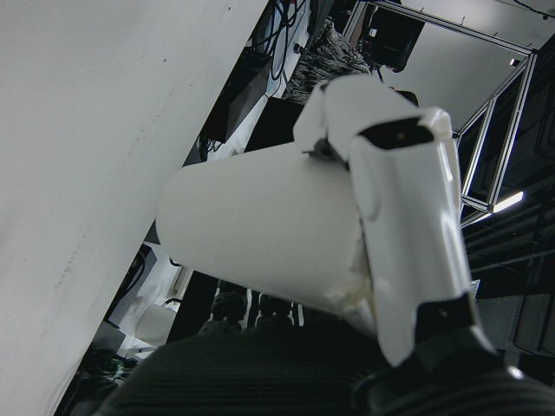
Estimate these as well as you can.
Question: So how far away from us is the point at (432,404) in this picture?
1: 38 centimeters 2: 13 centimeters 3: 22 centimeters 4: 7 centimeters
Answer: 4

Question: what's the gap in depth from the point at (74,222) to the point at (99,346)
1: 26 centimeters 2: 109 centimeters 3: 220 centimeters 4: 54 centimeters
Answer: 1

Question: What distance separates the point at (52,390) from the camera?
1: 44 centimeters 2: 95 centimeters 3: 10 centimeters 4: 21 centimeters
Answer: 1

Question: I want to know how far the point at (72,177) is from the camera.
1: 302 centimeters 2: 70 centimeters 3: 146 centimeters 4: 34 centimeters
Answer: 4

